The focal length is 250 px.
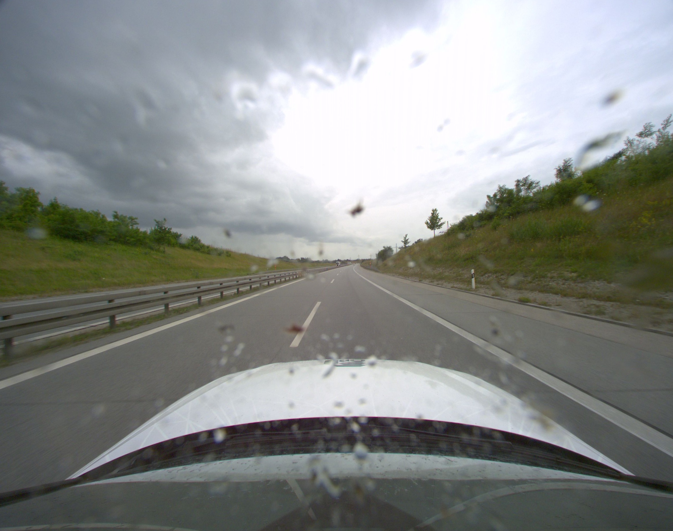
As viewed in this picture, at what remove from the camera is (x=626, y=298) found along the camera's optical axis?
24.2 feet

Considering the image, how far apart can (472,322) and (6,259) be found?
31.1 meters

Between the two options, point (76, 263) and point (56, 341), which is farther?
point (76, 263)

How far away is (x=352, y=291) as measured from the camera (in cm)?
1467

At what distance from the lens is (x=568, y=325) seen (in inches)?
240

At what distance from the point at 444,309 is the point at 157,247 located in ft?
153

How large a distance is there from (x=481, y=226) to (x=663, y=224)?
2293cm

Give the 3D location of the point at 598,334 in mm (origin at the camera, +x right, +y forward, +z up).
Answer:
(5433, 5324, -1473)

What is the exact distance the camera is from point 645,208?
11506mm

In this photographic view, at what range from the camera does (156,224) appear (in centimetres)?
3952

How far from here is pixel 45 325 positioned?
15.5 ft

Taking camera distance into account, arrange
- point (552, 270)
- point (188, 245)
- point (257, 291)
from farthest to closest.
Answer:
point (188, 245) → point (257, 291) → point (552, 270)

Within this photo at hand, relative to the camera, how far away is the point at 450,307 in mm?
8893

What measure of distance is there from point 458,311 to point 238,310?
7.33 meters

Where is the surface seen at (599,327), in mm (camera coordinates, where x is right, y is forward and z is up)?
(5943, 5791, -1445)

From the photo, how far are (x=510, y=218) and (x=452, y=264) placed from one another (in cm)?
898

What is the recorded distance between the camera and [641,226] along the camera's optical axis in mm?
10484

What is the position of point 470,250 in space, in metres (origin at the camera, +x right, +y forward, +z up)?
(11.72, 22.85, 1.18)

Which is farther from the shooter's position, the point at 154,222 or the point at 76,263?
the point at 154,222

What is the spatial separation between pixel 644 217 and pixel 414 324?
12.0 meters

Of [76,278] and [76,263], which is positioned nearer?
[76,278]

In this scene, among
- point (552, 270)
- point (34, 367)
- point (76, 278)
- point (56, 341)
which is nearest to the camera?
point (34, 367)

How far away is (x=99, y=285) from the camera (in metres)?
21.5
